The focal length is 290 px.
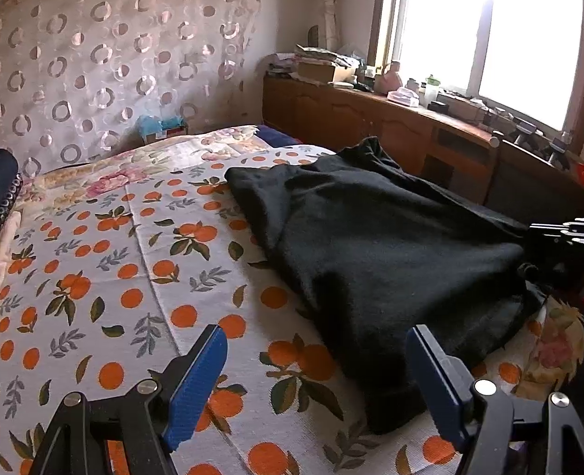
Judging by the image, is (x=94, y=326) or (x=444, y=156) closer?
(x=94, y=326)

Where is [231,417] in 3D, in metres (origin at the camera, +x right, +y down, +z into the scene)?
(-0.036, 0.101, 0.138)

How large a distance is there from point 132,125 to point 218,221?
6.093ft

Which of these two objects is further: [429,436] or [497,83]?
[497,83]

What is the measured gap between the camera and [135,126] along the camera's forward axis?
166.5 cm

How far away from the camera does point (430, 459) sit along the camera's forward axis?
4.48 inches

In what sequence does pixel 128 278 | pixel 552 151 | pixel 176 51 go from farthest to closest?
1. pixel 176 51
2. pixel 552 151
3. pixel 128 278

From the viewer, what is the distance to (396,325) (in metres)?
0.162

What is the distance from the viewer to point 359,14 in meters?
1.583

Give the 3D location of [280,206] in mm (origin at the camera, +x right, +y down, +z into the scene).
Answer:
(-12, -32, 296)

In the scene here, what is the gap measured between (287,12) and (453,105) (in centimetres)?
148.3

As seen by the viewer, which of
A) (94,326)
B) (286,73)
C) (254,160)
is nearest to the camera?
(94,326)

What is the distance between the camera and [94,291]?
8.01 inches

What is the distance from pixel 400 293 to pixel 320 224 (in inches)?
4.12

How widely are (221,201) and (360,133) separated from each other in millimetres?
1417

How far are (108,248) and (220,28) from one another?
2035 millimetres

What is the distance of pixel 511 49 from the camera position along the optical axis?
99.4 cm

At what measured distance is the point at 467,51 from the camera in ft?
4.012

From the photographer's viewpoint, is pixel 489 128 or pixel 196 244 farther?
pixel 489 128

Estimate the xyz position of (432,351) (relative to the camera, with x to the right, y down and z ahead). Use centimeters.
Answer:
(4.7, 3.8, 8.3)

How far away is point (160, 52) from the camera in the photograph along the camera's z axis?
1479 mm

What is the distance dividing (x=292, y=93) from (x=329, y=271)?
1959 mm

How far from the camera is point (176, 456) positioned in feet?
0.373
